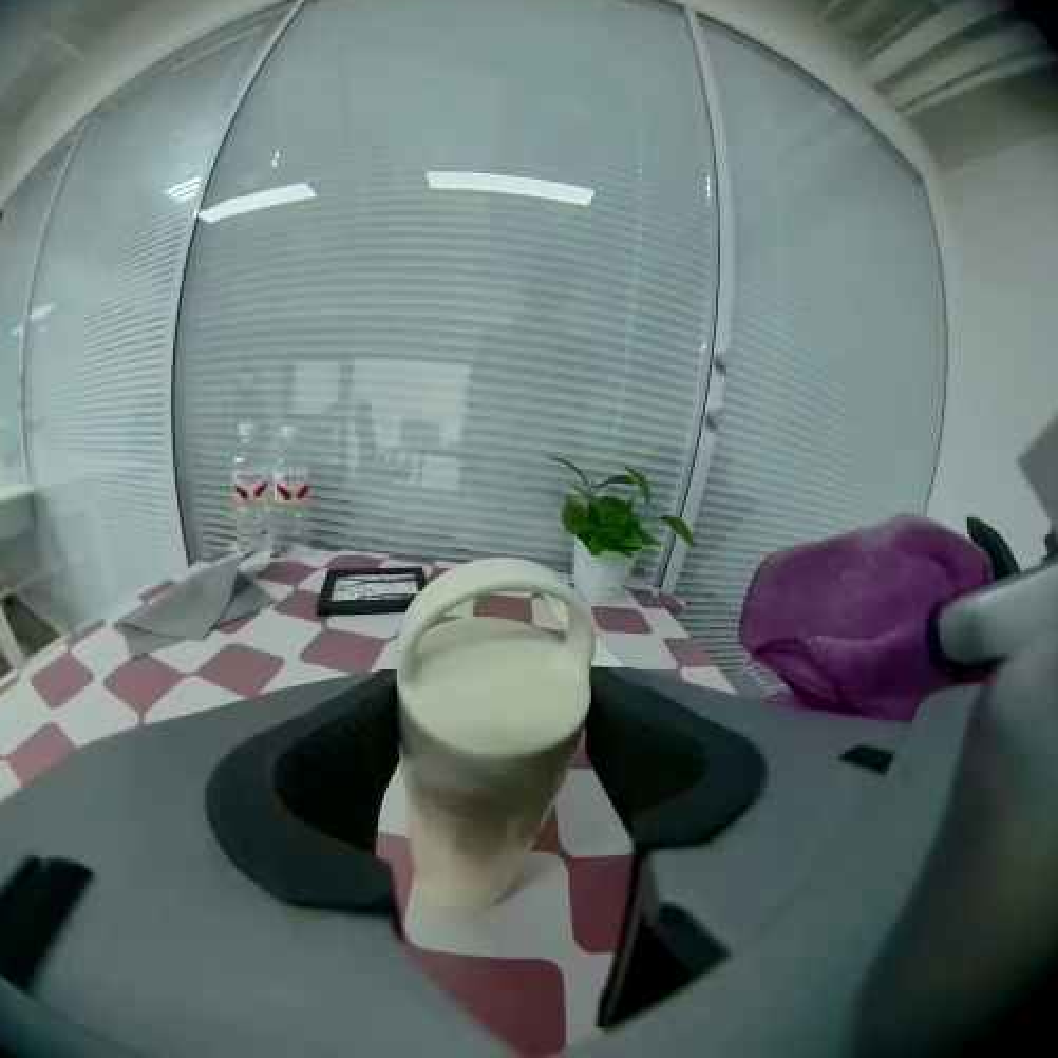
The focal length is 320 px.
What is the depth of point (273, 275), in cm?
45.7
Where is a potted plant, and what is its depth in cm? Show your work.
Position in the image: (605, 522)
Endpoints: (568, 531), (645, 519)
Apparent span = √((645 - 568)² + (531 - 519)²) = 78 px
True span ≈ 11.8 cm
Distance from the camera = focal length · true span / apparent span = 320 · 11.8 / 78 = 48.4 cm
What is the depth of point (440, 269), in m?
0.469
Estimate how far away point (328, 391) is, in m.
0.525
